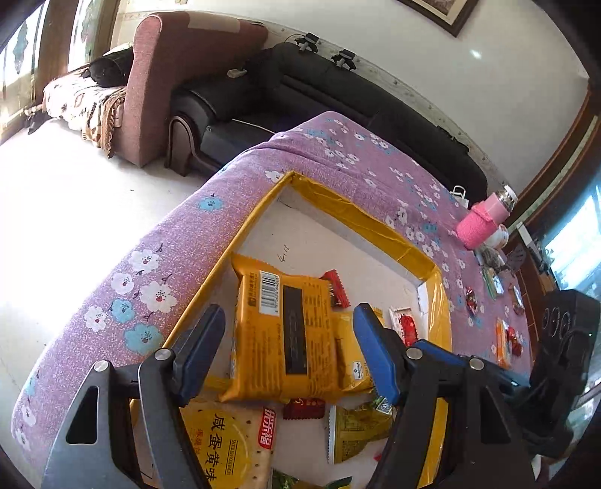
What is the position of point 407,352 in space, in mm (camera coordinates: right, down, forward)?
(44, 40, 72)

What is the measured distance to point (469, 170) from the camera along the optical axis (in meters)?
1.188

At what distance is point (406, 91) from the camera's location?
3.902 ft

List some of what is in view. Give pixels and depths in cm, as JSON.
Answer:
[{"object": "purple floral counter", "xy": [360, 158], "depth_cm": 44.5}, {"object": "yellow-rimmed box", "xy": [398, 241], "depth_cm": 24.9}, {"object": "orange biscuit packet", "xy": [281, 331], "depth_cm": 13.9}, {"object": "pink bottle", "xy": [479, 222], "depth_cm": 39.8}]

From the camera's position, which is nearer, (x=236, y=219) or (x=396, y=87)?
(x=236, y=219)

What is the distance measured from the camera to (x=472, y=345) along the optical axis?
0.260 m

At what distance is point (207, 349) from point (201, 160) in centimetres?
123.3

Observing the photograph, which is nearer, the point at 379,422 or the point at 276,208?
the point at 379,422

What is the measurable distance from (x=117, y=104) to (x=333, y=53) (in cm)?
139.9

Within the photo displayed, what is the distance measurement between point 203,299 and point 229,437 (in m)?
0.087

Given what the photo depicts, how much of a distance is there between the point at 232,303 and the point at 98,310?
0.102 meters

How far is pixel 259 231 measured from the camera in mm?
208

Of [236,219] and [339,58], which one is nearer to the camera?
[236,219]

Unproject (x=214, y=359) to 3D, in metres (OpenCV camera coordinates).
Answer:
(-0.049, 0.074, 0.134)

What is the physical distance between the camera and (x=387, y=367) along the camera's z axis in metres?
0.069

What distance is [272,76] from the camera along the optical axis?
1.168m

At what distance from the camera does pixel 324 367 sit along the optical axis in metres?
0.135

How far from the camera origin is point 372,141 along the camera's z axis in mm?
557
